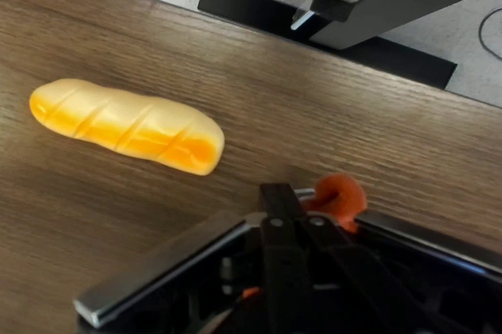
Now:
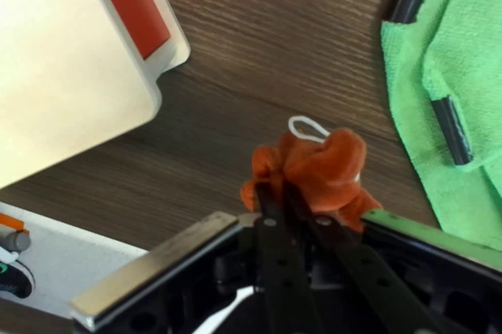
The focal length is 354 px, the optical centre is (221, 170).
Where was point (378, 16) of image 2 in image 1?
out of view
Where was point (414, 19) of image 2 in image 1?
out of view
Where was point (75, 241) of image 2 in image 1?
out of view
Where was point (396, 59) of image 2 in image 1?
out of view
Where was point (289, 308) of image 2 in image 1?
on the gripper
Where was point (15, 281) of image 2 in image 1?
out of view
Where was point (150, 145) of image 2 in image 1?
out of view
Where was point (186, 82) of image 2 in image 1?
out of view
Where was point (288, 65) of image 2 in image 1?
out of view
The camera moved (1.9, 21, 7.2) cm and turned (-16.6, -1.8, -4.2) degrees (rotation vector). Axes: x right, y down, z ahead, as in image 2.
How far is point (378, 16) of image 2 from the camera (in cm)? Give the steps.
Same point in image 1: out of view, so can't triangulate
Depth ≈ 20.7 cm
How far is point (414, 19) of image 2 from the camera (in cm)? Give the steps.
Same point in image 1: out of view, so can't triangulate
Depth ≈ 19.3 cm
